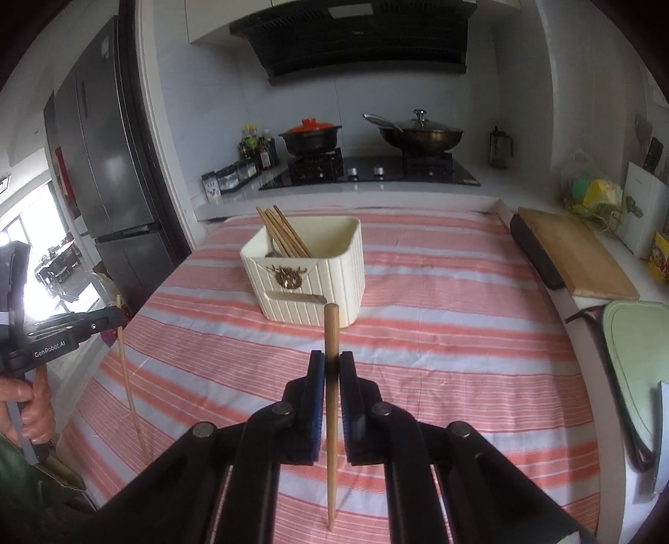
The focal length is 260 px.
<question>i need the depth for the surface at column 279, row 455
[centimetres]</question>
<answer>around 6.5 cm</answer>
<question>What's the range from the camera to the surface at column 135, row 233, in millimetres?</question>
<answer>around 926 mm</answer>
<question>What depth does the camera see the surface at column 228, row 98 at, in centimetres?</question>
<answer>around 90.4 cm</answer>
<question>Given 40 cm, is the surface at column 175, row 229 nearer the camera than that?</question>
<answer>no</answer>
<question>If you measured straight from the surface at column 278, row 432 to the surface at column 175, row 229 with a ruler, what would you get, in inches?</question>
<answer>around 39.7 in</answer>
